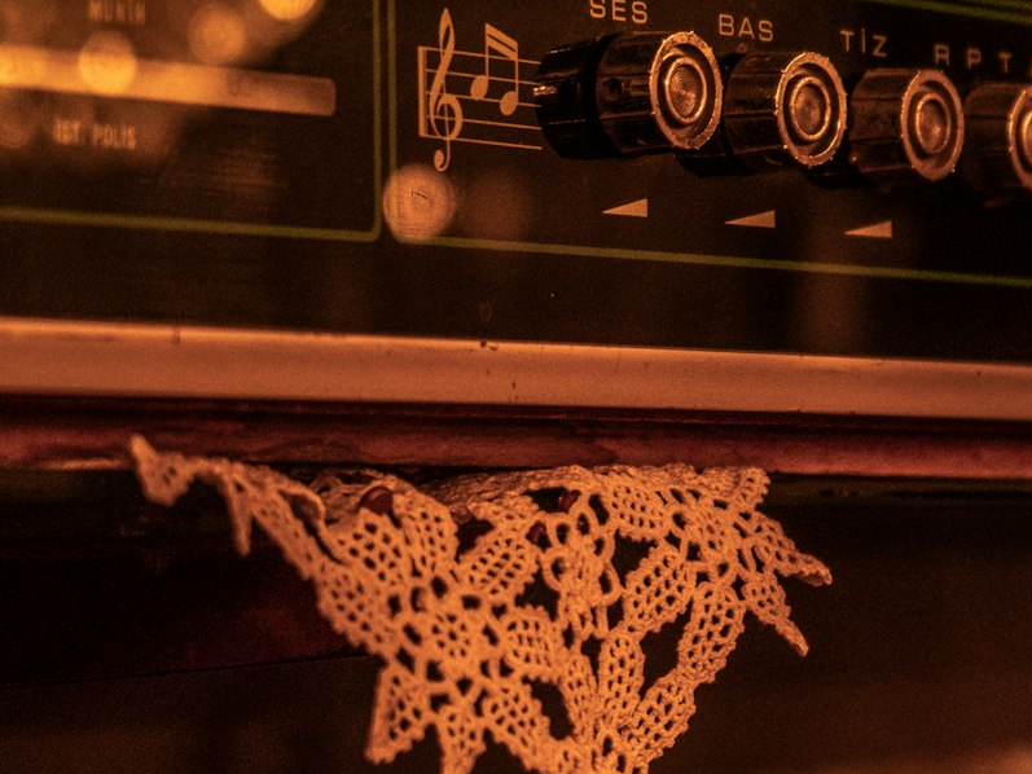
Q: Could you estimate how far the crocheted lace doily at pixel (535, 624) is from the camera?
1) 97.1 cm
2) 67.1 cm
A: 2
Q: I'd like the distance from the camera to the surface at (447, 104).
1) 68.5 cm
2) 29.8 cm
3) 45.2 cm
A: 1
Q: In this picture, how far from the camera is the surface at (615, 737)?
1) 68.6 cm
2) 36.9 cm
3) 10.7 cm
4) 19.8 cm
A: 1
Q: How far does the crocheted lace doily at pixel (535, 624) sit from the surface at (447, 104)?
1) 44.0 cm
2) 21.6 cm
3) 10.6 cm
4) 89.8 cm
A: 3
